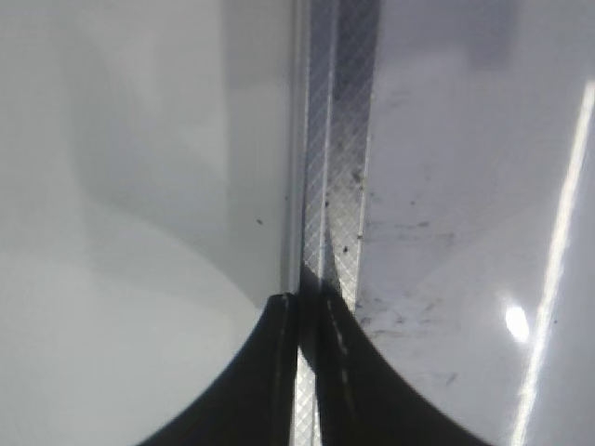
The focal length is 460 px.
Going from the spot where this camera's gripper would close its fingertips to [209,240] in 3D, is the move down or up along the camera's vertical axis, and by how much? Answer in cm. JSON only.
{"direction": "up", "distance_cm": 2.2}

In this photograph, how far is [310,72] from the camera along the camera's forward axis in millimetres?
120

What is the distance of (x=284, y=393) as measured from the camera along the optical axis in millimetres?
74

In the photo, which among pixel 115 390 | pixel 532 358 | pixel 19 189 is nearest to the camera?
pixel 19 189

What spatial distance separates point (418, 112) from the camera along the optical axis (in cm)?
12.7

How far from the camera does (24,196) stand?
0.381ft

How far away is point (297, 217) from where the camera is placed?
132 mm

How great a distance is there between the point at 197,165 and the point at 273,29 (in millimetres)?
40

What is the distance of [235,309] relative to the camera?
0.463 ft

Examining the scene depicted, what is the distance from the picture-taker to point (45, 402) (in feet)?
0.449

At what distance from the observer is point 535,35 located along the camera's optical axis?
12.7cm

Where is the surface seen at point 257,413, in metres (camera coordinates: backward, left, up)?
(-0.068, 0.006, -0.031)

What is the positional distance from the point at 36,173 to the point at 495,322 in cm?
14.7

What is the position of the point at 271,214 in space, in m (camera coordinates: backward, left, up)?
(-0.133, 0.008, -0.002)

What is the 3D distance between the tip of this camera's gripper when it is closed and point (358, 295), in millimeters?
27

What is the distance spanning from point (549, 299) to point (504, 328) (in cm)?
1.9

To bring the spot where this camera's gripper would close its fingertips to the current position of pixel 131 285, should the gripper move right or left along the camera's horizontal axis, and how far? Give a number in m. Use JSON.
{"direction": "left", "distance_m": 0.050}

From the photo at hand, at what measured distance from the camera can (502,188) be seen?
0.459 feet

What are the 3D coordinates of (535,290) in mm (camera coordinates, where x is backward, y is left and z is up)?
(-156, -80, -28)

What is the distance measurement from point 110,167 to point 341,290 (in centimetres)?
7.4

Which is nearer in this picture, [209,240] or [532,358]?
[209,240]

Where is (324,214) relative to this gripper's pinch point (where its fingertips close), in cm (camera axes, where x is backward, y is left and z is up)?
(-1.1, -0.6, 3.0)

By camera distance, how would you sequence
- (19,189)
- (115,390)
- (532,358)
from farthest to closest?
(532,358)
(115,390)
(19,189)

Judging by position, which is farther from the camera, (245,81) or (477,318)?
(477,318)

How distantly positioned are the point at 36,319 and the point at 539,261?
0.507 ft

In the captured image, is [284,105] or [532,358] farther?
[532,358]
